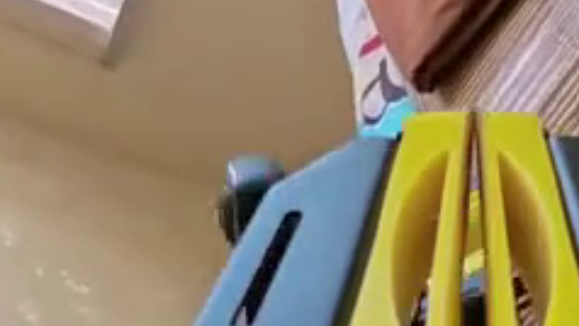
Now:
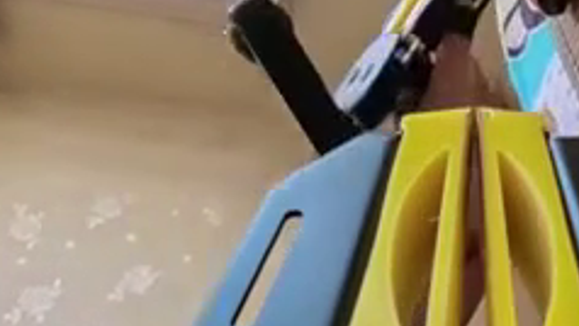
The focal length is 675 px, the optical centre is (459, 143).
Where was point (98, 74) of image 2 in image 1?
out of view
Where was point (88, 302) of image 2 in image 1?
out of view
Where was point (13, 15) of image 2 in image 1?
out of view
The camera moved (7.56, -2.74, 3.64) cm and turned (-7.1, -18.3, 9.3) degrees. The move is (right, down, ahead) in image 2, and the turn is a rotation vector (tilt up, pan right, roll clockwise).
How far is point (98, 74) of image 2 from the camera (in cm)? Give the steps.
Match in image 1: out of view, so can't triangulate
Depth by eye ≈ 170.0 cm
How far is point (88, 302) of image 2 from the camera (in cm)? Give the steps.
Match in image 1: out of view, so can't triangulate
Depth by eye ≈ 122.2 cm
